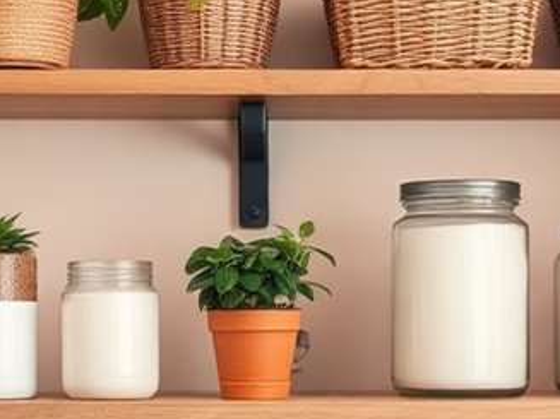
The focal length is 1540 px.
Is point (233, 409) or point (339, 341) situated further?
point (339, 341)

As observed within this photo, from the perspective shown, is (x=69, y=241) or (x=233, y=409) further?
(x=69, y=241)

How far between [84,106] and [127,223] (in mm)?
187

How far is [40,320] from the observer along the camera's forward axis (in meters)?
1.95

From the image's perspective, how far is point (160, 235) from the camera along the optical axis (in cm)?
197

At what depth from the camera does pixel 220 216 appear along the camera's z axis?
197cm

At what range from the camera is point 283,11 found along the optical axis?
78.0 inches

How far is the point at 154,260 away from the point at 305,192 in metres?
0.21

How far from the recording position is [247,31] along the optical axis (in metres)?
1.75

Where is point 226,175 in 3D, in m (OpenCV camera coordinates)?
(-0.07, -0.04, 1.97)

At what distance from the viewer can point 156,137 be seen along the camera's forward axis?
198 cm

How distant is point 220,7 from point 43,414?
49 cm

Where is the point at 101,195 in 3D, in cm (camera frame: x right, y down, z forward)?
(-23, -2, 197)

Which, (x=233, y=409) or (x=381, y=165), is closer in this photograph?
(x=233, y=409)

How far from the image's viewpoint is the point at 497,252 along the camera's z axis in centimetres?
169

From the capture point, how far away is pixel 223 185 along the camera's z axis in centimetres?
197

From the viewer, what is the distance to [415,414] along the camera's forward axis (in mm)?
1625

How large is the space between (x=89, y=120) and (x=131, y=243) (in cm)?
17

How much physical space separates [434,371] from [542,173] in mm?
411

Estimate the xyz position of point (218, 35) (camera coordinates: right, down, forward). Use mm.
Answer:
(-70, -197, 1738)

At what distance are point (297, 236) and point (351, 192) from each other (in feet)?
0.30
